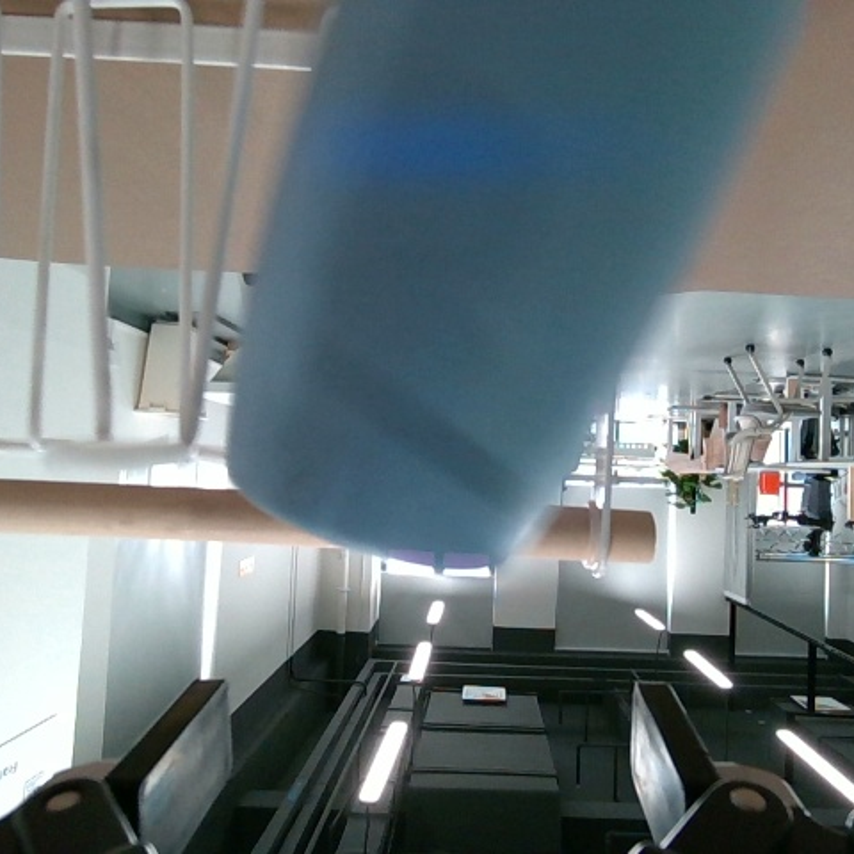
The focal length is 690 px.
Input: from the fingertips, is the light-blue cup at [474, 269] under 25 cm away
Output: yes
